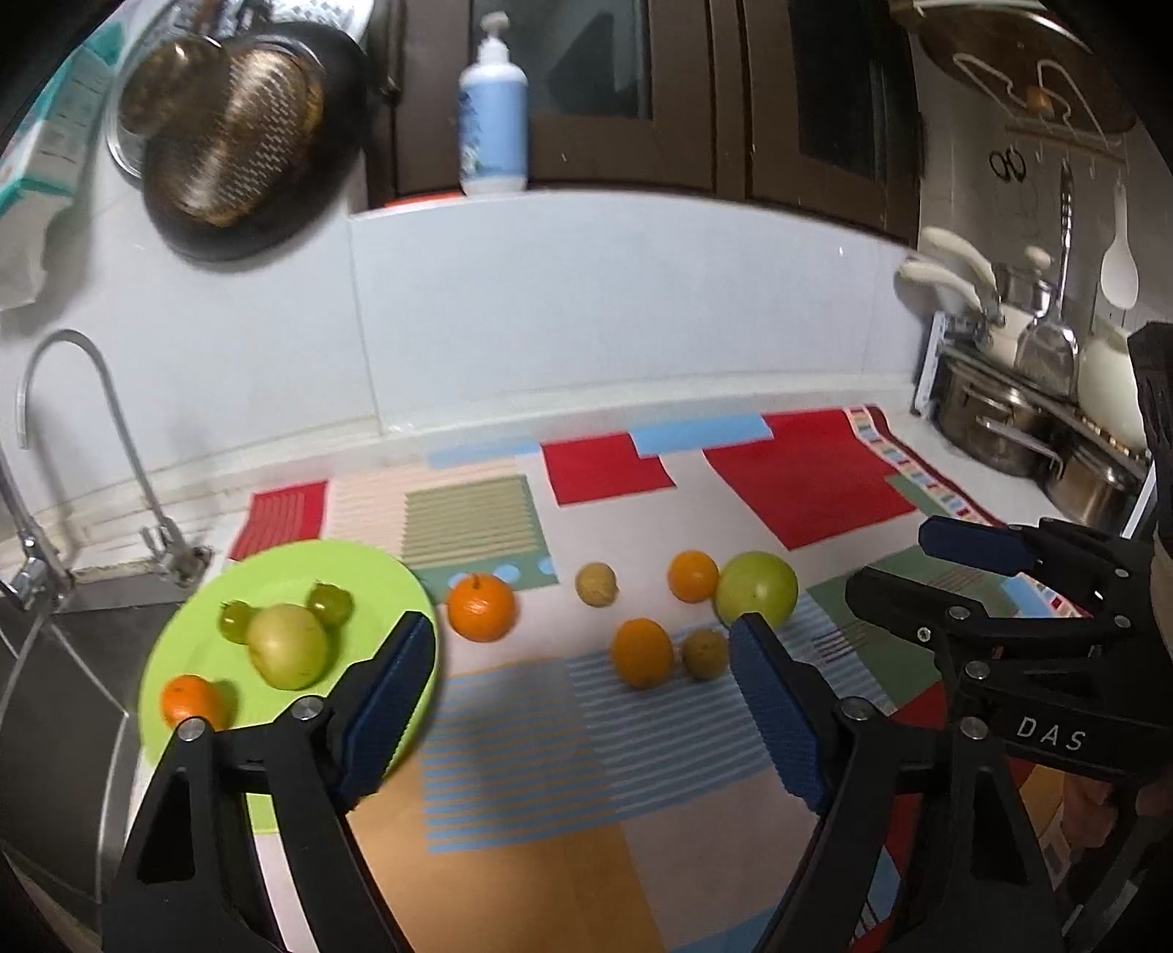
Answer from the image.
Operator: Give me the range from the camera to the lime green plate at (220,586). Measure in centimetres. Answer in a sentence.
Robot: The lime green plate at (220,586) sits about 25.2 centimetres away.
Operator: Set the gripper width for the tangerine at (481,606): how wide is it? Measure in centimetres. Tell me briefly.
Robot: Close to 4.1 centimetres.
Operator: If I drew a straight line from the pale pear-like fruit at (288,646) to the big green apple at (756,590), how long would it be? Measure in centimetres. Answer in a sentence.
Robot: It comes to 25.6 centimetres.
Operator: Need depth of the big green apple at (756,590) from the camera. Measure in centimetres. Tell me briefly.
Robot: About 23.1 centimetres from the camera.
